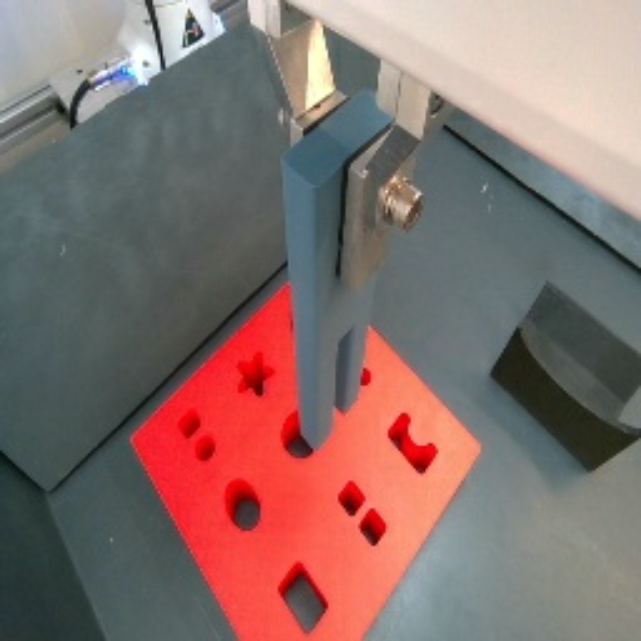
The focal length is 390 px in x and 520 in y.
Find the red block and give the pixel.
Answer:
[186, 464]

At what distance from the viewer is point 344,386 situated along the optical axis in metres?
0.223

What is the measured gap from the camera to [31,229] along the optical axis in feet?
1.166

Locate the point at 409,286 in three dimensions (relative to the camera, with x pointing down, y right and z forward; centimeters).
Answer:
(-3.4, 12.1, 49.2)

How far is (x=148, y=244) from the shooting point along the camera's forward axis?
411 millimetres

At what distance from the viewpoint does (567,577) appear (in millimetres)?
354

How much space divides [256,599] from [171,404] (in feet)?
0.509

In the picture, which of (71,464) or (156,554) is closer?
(156,554)

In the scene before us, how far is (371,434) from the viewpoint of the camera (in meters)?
0.360

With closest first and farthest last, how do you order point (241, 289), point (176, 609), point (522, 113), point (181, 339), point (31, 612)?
point (522, 113), point (31, 612), point (176, 609), point (181, 339), point (241, 289)

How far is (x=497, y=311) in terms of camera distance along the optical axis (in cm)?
47.5

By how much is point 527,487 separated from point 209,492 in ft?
1.009

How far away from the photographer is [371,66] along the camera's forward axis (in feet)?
1.750

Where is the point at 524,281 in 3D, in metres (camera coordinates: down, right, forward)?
(-0.039, 0.267, 0.493)

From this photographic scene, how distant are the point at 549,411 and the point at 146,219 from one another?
0.441 meters

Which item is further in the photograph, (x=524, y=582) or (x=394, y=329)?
(x=394, y=329)

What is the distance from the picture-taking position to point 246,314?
474 millimetres

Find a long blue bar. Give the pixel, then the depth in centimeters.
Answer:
[329, 276], 14.6 centimeters

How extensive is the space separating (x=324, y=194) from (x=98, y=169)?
0.351 metres
